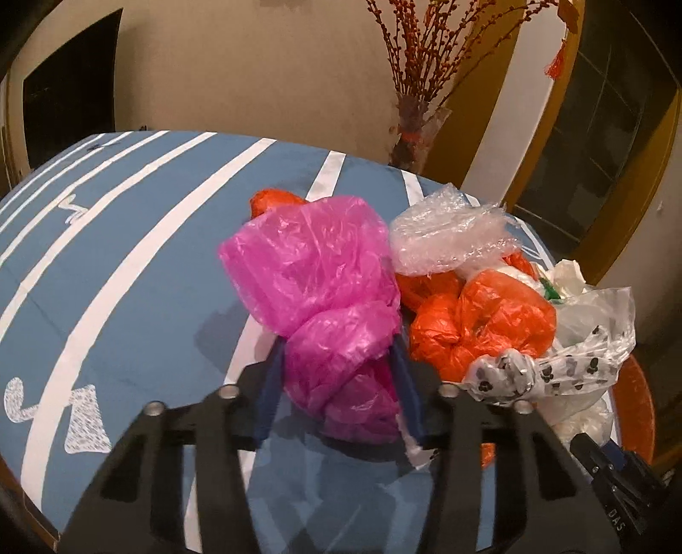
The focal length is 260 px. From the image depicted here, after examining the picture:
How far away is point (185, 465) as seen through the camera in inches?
3.68

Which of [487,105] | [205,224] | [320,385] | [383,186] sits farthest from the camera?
[487,105]

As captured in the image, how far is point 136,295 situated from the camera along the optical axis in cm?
15.4

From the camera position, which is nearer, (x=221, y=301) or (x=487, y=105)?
(x=221, y=301)

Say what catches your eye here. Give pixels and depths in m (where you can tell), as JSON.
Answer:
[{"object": "paw-print bag", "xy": [533, 375], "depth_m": 0.105}, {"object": "knotted pink bag", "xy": [315, 273], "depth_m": 0.114}, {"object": "blue striped table", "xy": [127, 239], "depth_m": 0.189}, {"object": "clear bag", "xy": [447, 235]}]

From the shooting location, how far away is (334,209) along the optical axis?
14.8 cm

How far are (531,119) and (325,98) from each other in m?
0.74

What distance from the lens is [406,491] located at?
10.8 cm

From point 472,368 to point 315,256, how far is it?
0.10 m

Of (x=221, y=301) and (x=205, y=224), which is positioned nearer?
(x=221, y=301)

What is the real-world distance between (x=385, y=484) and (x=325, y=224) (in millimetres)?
146

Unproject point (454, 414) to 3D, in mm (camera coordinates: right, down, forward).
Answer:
(33, 38, 62)

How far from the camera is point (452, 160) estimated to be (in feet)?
2.60

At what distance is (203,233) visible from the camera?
0.710ft

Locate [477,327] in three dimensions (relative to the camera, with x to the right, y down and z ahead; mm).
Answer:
(85, 30, 145)

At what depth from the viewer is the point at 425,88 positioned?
0.42 metres

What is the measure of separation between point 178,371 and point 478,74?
986 millimetres

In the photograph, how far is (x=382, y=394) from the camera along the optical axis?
0.10 meters
